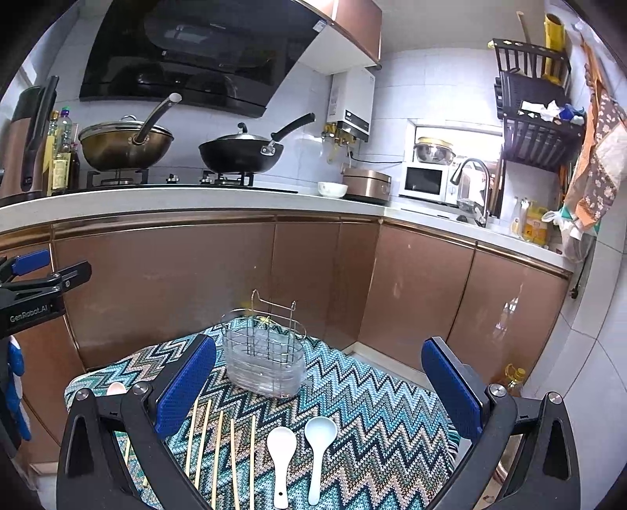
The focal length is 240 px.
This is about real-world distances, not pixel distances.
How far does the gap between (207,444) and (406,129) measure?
185.8 centimetres

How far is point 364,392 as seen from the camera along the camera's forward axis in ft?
1.399

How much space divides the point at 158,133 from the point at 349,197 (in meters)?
1.165

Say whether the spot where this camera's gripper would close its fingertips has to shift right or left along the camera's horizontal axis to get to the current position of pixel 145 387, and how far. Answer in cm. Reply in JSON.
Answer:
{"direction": "left", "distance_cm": 6.5}

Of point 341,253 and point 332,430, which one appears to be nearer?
point 332,430

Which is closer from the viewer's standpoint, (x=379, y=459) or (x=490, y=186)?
(x=379, y=459)

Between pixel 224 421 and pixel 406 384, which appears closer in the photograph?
pixel 224 421

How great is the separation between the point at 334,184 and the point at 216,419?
1275mm

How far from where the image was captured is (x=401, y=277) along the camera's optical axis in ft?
3.466

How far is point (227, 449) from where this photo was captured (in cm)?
25.9

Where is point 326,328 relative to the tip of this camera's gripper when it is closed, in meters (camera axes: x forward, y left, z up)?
(0.869, -0.031, -0.222)

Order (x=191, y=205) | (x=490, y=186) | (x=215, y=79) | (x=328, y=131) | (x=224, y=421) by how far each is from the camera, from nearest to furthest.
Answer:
(x=224, y=421)
(x=191, y=205)
(x=215, y=79)
(x=490, y=186)
(x=328, y=131)

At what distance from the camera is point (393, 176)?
1.544 m

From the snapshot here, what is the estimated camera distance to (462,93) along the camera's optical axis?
1.090 m

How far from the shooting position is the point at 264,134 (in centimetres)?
111.2

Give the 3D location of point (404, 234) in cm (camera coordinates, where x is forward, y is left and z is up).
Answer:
(101.9, -37.7, 14.4)

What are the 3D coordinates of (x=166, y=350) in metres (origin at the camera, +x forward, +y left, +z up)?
(0.432, 0.336, -0.183)

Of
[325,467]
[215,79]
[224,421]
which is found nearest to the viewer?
[325,467]

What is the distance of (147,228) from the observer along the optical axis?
15.40 inches

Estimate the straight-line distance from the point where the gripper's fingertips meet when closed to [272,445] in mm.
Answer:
276

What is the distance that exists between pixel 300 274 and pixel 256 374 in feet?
1.448

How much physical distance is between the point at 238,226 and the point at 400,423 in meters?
0.549

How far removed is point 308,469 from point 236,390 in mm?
198

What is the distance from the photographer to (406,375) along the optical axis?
3.549 feet

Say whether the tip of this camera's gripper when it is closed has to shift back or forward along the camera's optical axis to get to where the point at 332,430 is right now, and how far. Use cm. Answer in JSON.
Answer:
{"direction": "forward", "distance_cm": 18.3}

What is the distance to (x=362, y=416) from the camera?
36.5 centimetres

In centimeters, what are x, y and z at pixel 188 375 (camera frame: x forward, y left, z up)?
(8.2, 5.4, -4.5)
